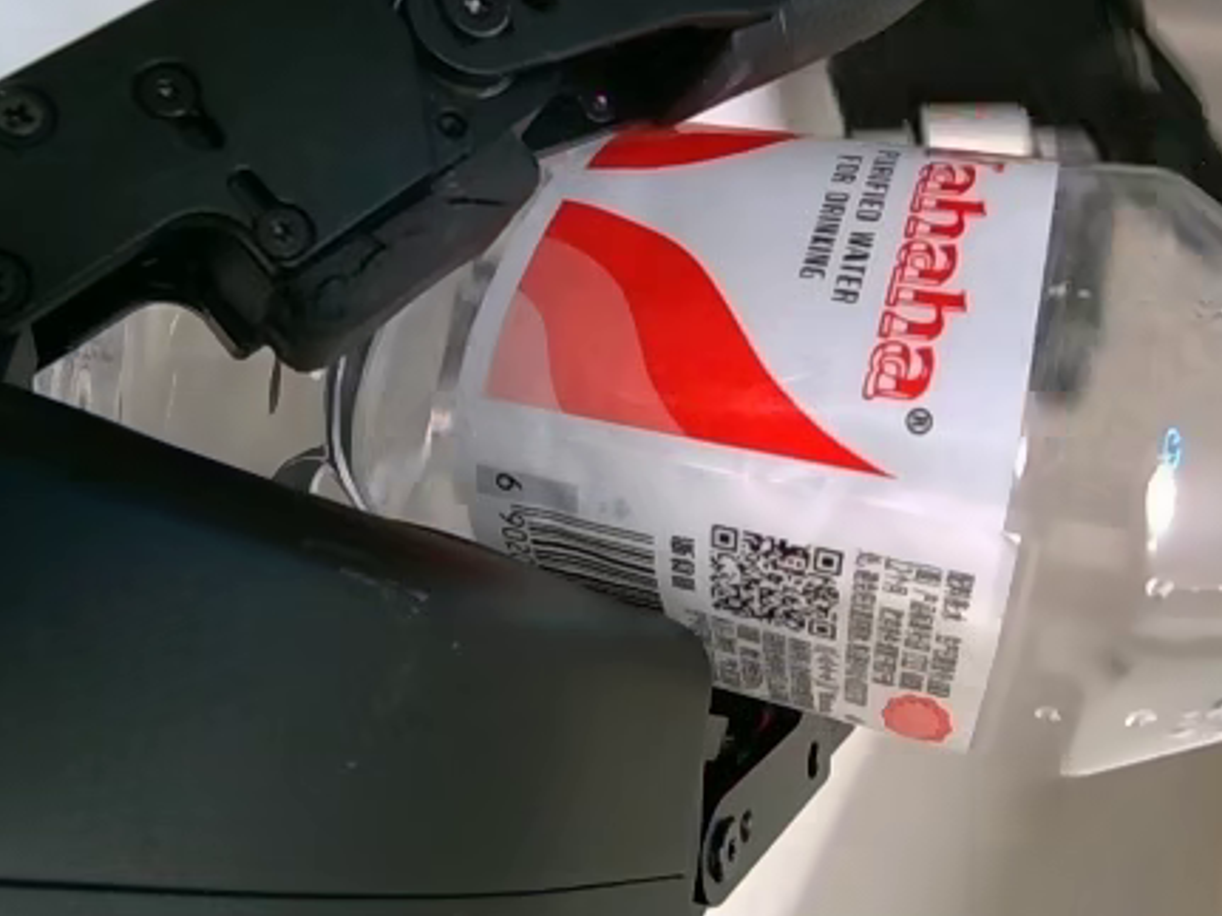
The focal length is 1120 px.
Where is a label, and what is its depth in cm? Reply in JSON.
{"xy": [755, 344], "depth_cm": 9.1}
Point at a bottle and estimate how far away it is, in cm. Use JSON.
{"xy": [993, 458], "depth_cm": 8.5}
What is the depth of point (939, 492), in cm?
8.5
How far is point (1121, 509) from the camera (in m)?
0.085
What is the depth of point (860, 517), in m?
0.087
